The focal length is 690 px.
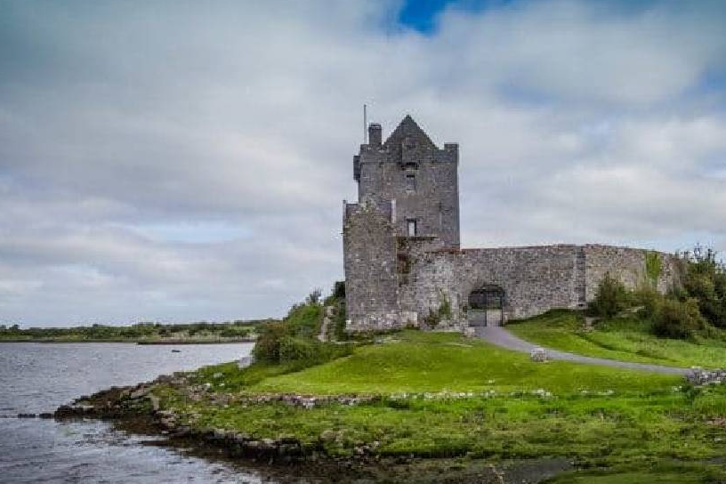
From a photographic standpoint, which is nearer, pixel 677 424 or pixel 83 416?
pixel 677 424

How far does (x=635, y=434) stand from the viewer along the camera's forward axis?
17.4 metres

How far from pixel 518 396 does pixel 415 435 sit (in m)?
6.06

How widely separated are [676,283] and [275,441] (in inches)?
1455

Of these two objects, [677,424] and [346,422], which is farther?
[346,422]

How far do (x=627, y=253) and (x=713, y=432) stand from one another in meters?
29.4

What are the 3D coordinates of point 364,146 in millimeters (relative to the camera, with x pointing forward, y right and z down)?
(50784, 141, -7006)

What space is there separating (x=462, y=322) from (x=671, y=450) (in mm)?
25445

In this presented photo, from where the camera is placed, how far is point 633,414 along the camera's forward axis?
788 inches

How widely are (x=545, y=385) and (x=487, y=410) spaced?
14.6ft

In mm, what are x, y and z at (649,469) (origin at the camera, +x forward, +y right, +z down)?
(13825, 5978, 4737)

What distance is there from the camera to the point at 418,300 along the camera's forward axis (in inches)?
1663

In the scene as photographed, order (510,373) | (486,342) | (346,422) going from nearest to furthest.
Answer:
(346,422), (510,373), (486,342)

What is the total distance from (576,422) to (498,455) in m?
3.97

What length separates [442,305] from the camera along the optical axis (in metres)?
42.3

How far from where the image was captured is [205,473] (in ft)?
60.8

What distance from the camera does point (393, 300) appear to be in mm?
40841

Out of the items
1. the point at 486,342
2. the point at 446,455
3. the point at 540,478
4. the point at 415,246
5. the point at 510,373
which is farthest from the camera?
the point at 415,246

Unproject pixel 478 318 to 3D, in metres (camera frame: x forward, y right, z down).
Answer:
(44.57, 7.58, 5.00)

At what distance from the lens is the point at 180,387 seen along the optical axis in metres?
36.8

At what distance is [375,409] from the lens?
2373cm

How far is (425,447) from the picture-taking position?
17904mm

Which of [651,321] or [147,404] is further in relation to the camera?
[651,321]
